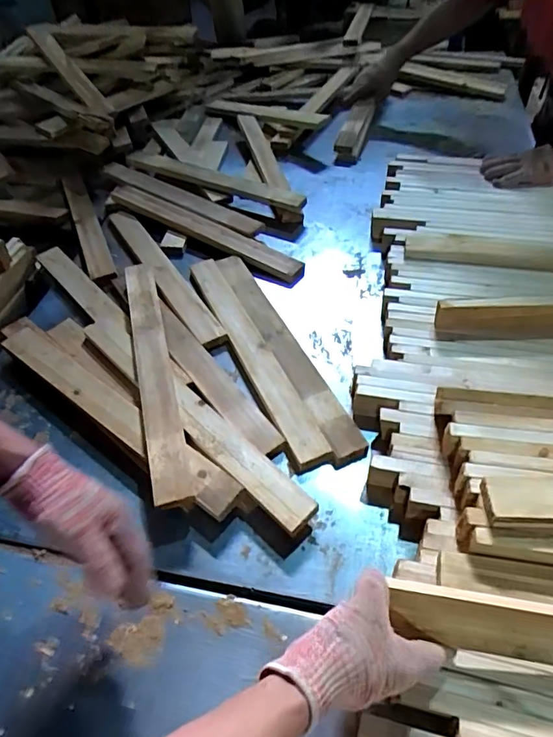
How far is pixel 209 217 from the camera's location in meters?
1.029

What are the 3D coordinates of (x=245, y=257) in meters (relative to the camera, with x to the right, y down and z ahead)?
(-0.060, -0.216, 0.949)

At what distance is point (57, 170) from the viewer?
48.62 inches

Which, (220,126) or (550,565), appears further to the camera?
(220,126)

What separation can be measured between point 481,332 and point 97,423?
0.585 m

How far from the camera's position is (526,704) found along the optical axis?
1.456 ft

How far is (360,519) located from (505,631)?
0.207 meters

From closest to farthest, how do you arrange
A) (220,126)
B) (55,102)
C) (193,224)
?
(193,224)
(55,102)
(220,126)

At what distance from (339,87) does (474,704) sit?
154.3 centimetres

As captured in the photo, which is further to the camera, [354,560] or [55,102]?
[55,102]

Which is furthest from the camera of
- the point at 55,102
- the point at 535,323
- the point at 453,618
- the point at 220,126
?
the point at 220,126

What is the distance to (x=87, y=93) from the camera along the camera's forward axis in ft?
3.926

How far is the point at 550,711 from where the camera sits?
1.442 feet

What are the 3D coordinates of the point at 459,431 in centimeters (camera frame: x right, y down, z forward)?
(21.6, 7.4, 57.7)

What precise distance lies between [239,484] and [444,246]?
0.569 metres

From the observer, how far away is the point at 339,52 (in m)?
1.543

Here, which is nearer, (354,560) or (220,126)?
(354,560)

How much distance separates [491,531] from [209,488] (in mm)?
322

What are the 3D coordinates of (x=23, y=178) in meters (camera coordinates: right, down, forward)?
(-0.647, -0.485, 1.248)

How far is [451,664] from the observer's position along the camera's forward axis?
0.465 meters

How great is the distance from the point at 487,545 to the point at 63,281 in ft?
2.730

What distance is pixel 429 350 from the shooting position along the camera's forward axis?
2.403ft

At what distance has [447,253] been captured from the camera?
86.7cm
